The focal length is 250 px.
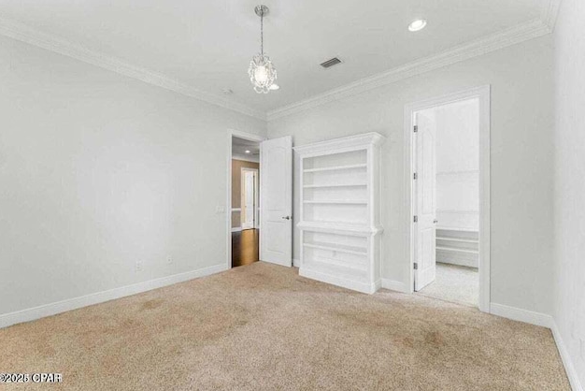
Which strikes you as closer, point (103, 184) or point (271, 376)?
point (271, 376)

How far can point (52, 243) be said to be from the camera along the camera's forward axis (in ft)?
8.95

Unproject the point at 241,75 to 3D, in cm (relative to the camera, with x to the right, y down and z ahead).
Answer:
(-71, -169, 357)

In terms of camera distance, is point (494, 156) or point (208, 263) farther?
point (208, 263)

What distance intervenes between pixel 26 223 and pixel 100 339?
1.44 meters

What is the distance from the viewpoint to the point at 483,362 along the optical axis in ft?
6.18

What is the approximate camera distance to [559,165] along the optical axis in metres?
2.13

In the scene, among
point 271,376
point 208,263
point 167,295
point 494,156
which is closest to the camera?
point 271,376

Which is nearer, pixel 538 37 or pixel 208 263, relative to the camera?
pixel 538 37

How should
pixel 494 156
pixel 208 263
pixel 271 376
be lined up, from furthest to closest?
pixel 208 263, pixel 494 156, pixel 271 376

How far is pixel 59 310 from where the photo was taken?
2750 millimetres

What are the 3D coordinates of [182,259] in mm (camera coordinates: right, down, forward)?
(-1654, 967, 3838)

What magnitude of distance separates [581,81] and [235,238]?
757 cm

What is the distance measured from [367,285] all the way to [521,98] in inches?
104

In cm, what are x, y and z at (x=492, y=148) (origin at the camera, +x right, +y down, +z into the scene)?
(213, -50, 269)

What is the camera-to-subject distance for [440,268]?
4.44 m

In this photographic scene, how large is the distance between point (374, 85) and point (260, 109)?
2.20m

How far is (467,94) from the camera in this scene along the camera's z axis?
286 centimetres

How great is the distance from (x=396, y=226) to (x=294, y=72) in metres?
2.53

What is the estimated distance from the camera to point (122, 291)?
3211mm

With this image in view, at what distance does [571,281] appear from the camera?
5.68 ft

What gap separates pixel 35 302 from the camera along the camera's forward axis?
262 cm

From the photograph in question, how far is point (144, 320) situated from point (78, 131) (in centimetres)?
223
